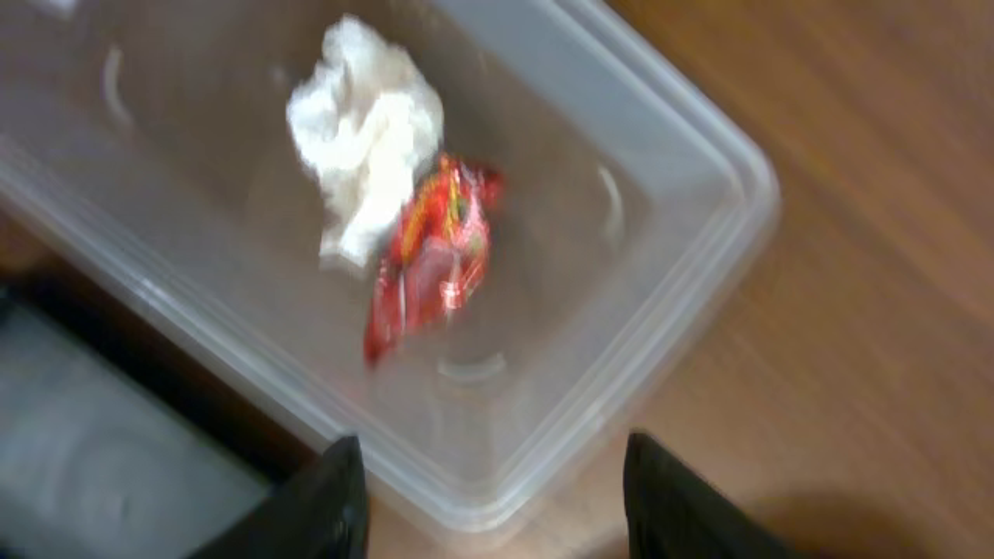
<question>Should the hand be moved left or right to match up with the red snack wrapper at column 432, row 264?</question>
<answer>left</answer>
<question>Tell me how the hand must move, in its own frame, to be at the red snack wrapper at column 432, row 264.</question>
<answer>left 0.031 metres / down 0.027 metres / forward 0.149 metres</answer>
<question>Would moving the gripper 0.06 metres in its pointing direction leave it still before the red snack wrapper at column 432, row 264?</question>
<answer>yes</answer>
